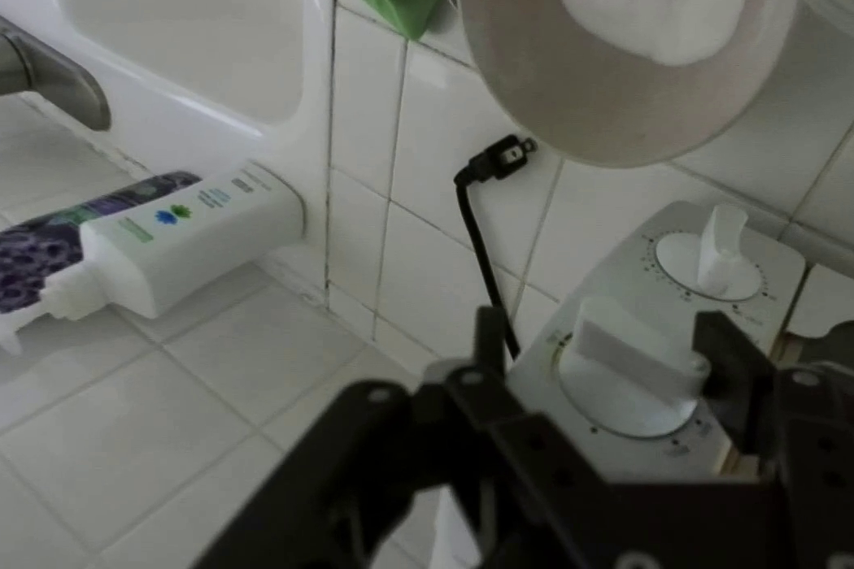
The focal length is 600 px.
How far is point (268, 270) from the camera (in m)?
0.535
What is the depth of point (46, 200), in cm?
55.3
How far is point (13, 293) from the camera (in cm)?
42.2
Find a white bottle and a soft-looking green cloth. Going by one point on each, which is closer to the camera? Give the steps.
White bottle: pixel (161, 246), depth ≈ 38.6 cm
Soft-looking green cloth: pixel (414, 9), depth ≈ 30.1 cm
Compare the depths: 30.1 < 38.6
Closer to the camera: soft-looking green cloth
